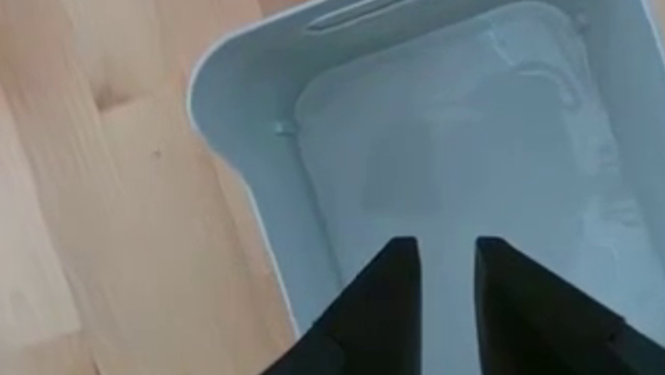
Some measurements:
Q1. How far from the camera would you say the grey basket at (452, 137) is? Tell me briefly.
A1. The distance between the lens and the grey basket at (452, 137) is 27.7 cm.

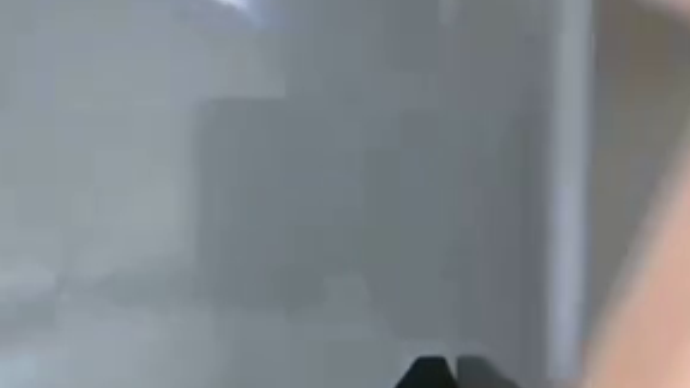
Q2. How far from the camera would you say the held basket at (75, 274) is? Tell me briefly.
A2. The distance between the lens and the held basket at (75, 274) is 20.3 cm.

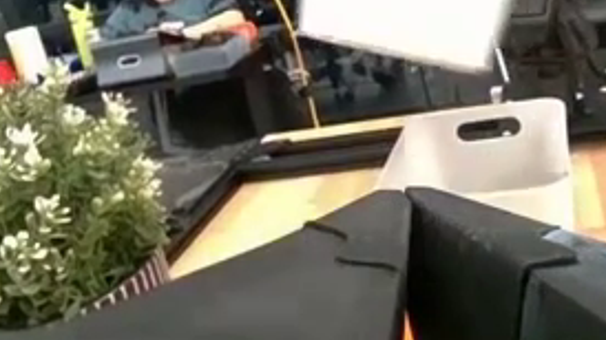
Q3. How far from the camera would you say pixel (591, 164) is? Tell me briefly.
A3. The distance between the lens and pixel (591, 164) is 67.3 cm.

